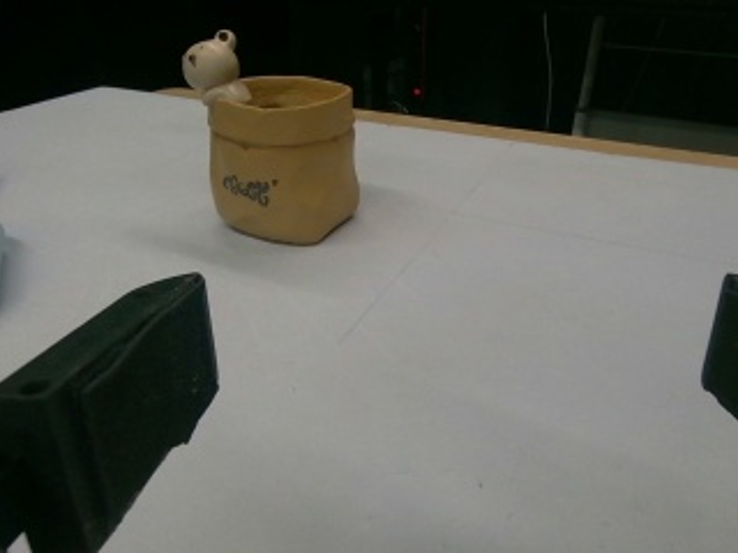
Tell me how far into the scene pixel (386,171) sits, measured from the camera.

0.373 meters

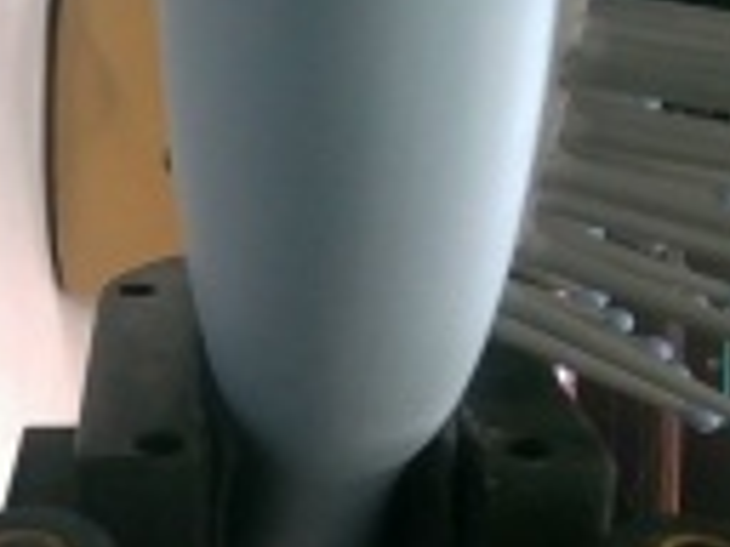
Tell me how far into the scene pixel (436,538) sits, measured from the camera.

0.083 meters

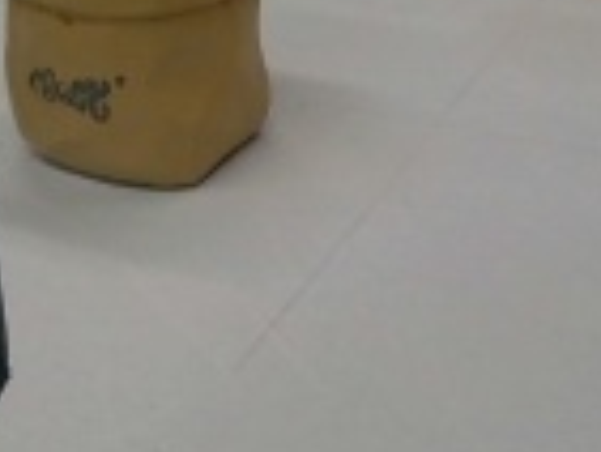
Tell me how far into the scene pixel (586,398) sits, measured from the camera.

0.206 meters

